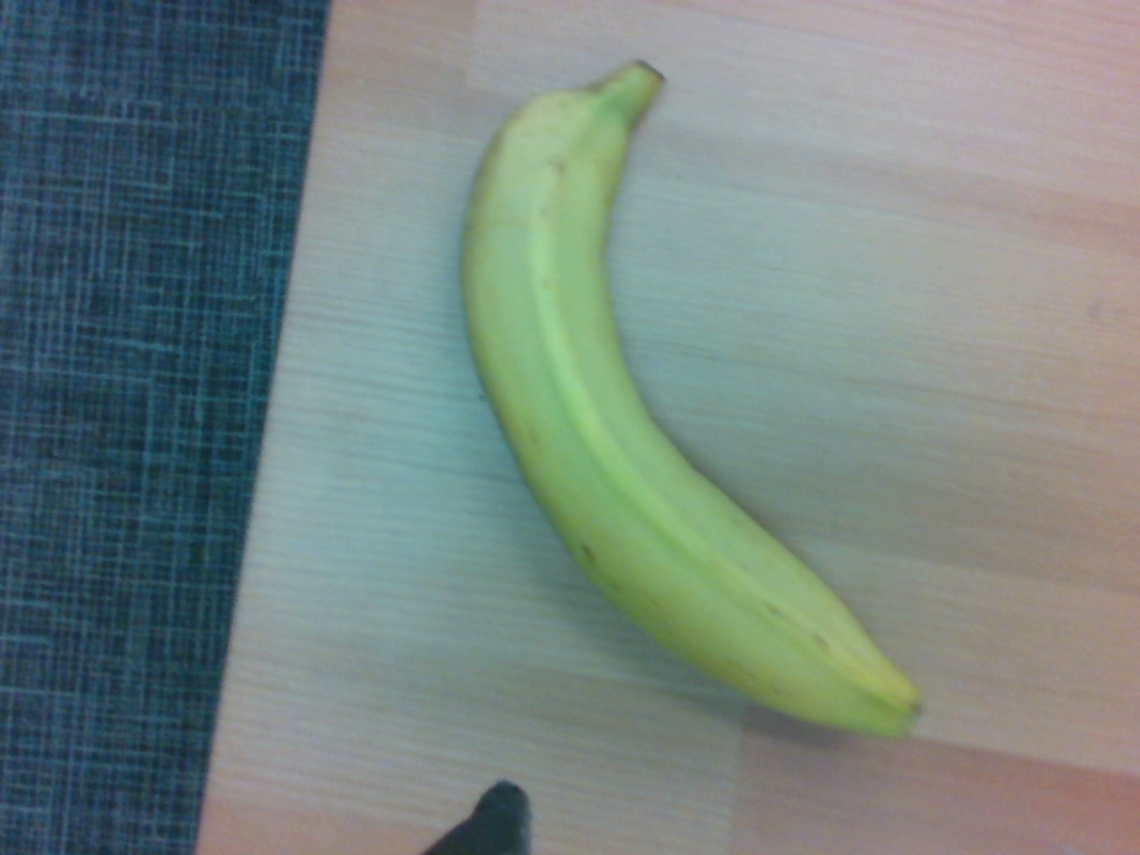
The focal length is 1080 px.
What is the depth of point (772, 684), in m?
0.245
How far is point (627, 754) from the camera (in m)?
0.271
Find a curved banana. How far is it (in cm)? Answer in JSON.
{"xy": [624, 464], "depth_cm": 24.6}
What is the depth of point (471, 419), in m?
0.281
